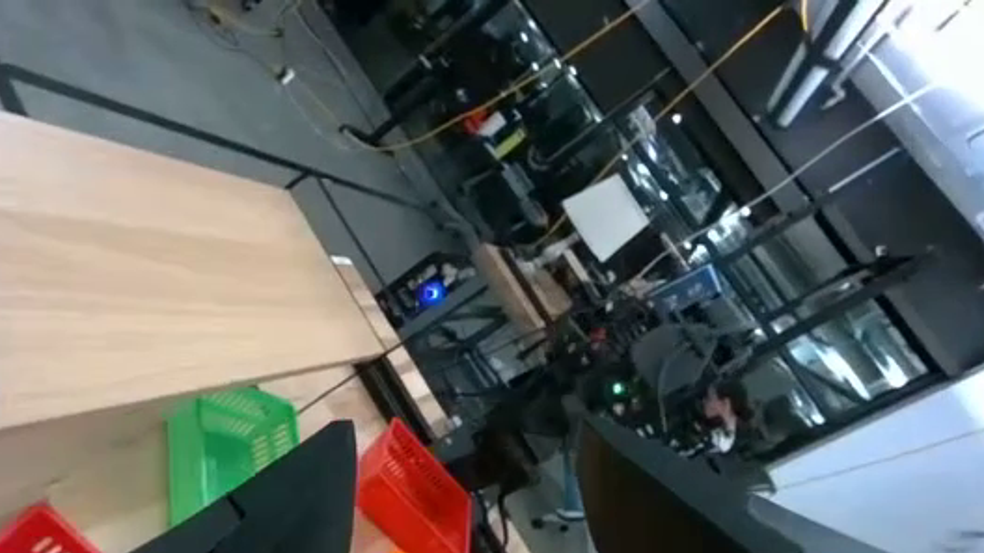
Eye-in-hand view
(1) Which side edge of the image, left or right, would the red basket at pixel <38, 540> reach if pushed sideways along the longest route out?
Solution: right
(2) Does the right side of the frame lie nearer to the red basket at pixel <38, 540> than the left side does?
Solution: no
